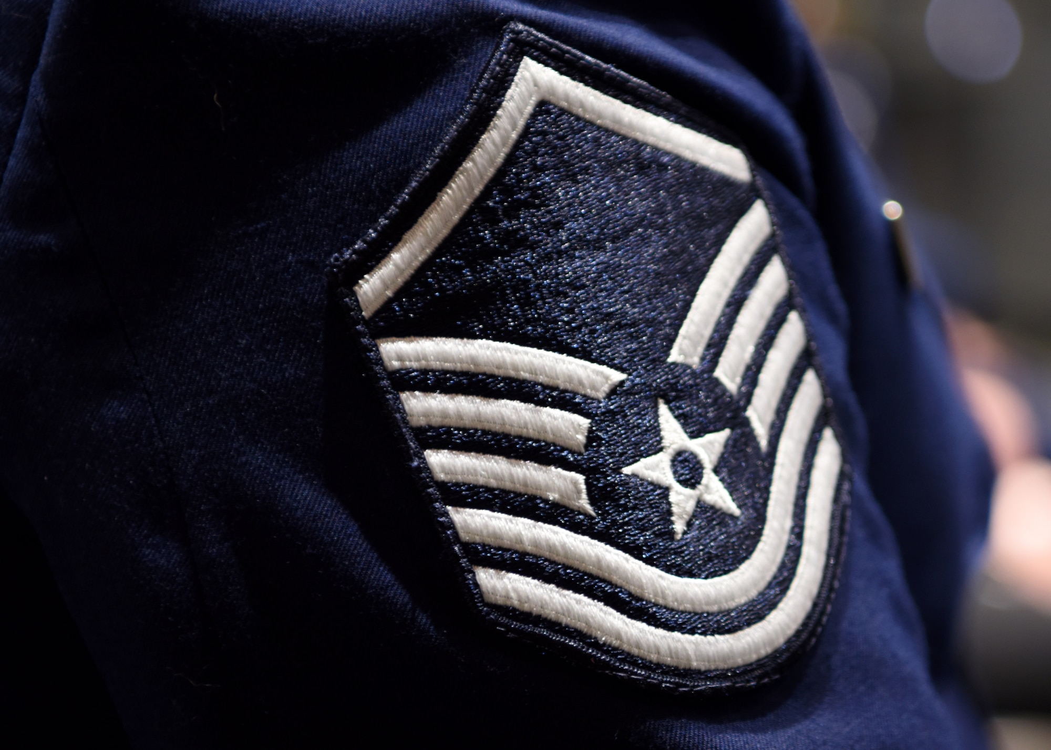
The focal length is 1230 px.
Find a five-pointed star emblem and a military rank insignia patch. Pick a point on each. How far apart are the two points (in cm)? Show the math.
Five-pointed star emblem: at (667, 479), depth ≈ 20.4 cm
Military rank insignia patch: at (608, 377), depth ≈ 20.3 cm
Difference across the image ≈ 2.0 cm
Depth difference = 20.4 − 20.3 = 0.1 cm
Distance = √(difference across the image² + depth difference²) = √(2.0² + 0.1²) = 2.0 cm
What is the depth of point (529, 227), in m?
0.202
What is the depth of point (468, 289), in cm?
20.1
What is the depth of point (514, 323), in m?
0.201
